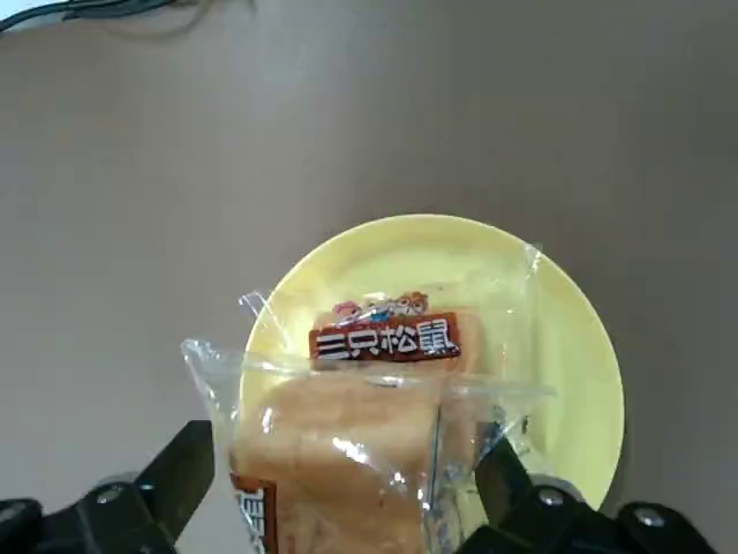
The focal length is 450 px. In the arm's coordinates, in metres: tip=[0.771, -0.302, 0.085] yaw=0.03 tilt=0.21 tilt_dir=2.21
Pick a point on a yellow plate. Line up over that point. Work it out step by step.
Yellow plate: at (383, 254)
Spot straight below the gripper: (347, 428)
Error right in the image ≈ 0.004 m
Error up in the image ≈ 0.069 m
Image right, in the arm's axes = (cos(yaw), sin(yaw)) = (cos(0.03), sin(0.03)) = (1.000, 0.030)
Image up, in the arm's axes = (-sin(yaw), cos(yaw)) = (-0.030, 1.000)
Move = error right * image right + error up * image up = 0.004 * (1.000, 0.030) + 0.069 * (-0.030, 1.000) = (0.002, 0.069) m
New position = tip + move = (0.771, -0.302) + (0.002, 0.069) = (0.773, -0.233) m
Distance to move = sqrt(0.002^2 + 0.069^2) = 0.069 m
Lined up already (within 0.02 m)? 0.069 >= 0.02, so no
